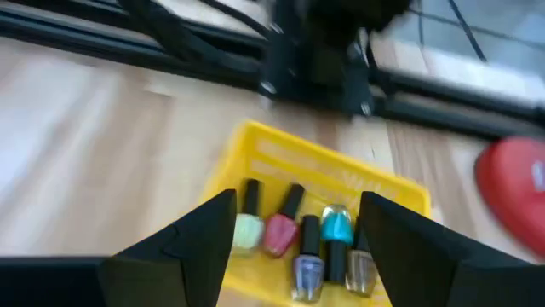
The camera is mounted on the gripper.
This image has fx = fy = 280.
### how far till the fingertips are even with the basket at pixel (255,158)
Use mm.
Approximately 119 millimetres

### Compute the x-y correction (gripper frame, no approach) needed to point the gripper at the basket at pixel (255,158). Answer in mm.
Left by 26 millimetres, down by 28 millimetres

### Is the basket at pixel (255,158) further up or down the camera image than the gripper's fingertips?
Up

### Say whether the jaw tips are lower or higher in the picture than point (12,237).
Higher

